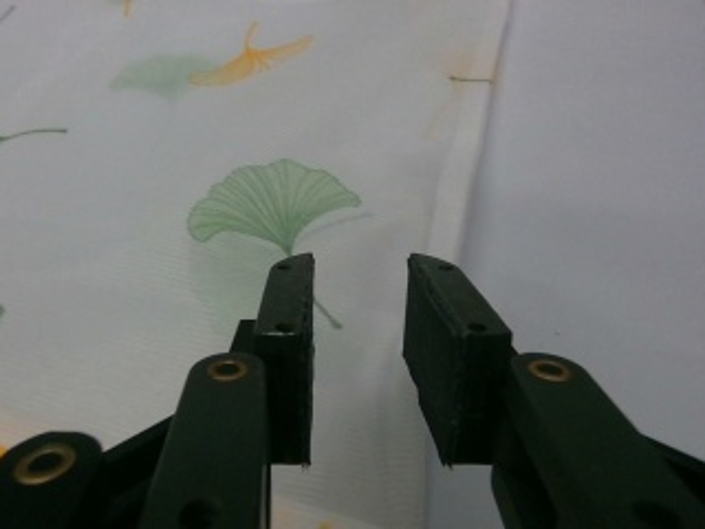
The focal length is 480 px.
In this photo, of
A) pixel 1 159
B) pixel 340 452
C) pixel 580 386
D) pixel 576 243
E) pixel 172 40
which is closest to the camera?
pixel 580 386

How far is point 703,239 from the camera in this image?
15.6 cm

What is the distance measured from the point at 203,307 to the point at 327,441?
0.055 meters

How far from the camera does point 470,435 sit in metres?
0.077

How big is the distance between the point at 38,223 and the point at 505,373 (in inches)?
6.51

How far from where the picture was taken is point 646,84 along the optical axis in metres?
0.198

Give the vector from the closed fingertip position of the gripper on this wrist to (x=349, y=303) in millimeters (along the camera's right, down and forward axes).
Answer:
(-2, 5, 31)

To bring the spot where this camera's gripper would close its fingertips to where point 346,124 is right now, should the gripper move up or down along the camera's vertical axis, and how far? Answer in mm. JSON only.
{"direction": "up", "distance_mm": 61}

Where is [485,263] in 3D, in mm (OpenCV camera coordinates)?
(41, 0, 152)

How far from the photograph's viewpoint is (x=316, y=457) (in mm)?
120

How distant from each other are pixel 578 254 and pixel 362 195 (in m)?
0.071

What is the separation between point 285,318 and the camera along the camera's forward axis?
77mm

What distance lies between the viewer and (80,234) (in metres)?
0.160

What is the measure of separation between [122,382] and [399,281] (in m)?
0.086

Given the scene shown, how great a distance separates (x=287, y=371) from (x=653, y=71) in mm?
208

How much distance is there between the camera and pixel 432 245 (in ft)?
0.508

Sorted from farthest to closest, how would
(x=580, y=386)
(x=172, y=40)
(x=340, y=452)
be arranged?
1. (x=172, y=40)
2. (x=340, y=452)
3. (x=580, y=386)

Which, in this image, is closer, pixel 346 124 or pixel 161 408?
pixel 161 408

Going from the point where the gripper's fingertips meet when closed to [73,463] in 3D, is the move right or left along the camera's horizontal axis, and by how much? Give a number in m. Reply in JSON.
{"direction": "left", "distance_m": 0.034}

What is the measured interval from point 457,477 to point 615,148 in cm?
13.2

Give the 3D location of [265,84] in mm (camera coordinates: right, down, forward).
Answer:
(-38, -78, 205)

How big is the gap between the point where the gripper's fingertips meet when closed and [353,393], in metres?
0.032

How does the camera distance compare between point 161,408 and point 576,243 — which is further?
point 576,243

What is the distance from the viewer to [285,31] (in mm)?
226

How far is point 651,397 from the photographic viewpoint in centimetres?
12.9

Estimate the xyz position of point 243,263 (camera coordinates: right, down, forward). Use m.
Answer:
(-0.035, 0.000, 0.152)

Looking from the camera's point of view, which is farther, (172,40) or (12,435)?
(172,40)
